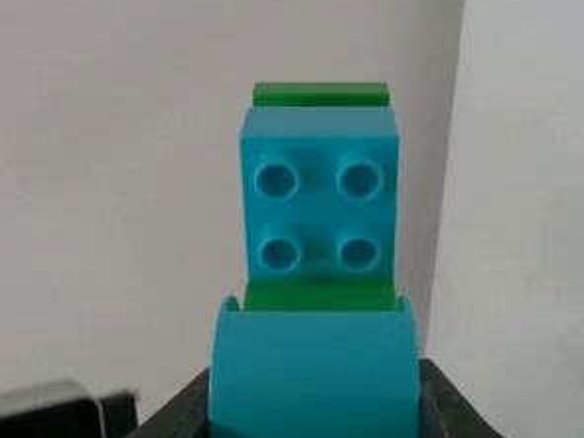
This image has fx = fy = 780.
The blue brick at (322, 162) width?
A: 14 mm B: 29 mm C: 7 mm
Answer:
B
